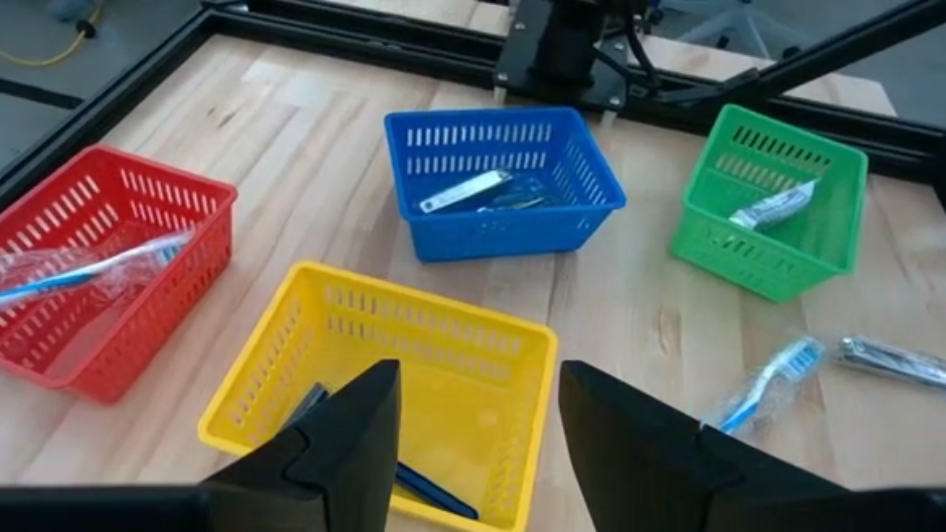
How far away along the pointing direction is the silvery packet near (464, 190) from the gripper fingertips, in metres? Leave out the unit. 0.325
